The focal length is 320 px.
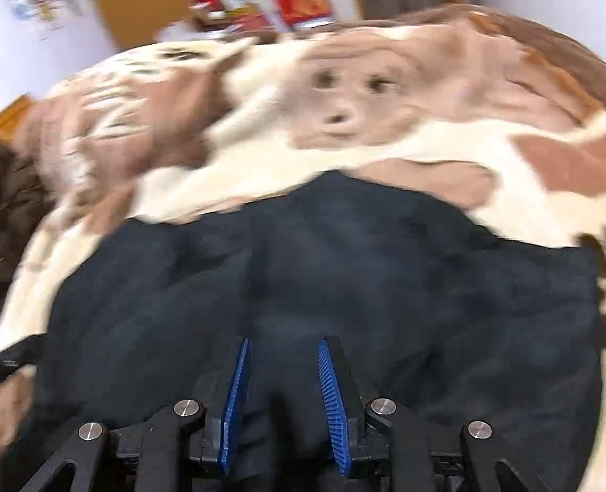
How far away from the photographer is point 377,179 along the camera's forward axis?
32.8cm

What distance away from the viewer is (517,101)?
1.196 ft

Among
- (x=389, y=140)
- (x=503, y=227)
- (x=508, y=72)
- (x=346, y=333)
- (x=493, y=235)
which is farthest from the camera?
(x=508, y=72)

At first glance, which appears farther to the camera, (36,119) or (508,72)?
(36,119)

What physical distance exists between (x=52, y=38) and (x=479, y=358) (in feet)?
7.834

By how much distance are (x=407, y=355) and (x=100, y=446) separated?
13.0 centimetres

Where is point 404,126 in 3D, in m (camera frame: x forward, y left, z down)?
(0.382, -0.133, -0.156)

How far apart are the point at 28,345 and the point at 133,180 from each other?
0.431m

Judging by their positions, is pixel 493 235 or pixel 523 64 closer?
pixel 493 235

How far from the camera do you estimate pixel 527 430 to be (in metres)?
0.106

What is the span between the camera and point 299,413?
119 mm

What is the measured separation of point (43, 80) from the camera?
47.39 inches

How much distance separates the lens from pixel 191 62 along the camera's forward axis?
583mm

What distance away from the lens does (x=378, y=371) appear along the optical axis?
0.134 meters

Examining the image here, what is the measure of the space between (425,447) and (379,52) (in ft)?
1.680

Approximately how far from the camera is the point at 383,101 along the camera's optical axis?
0.420m

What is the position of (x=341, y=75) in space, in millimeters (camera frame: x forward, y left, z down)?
(445, -62, -265)

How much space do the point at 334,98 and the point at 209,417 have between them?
469 millimetres

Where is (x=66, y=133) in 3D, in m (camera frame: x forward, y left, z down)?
(0.528, 0.509, -0.258)

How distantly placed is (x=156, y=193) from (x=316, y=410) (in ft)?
1.431

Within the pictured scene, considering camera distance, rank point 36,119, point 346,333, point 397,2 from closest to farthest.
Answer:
point 346,333
point 36,119
point 397,2

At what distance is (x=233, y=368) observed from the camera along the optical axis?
0.090m

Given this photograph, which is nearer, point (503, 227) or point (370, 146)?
point (503, 227)
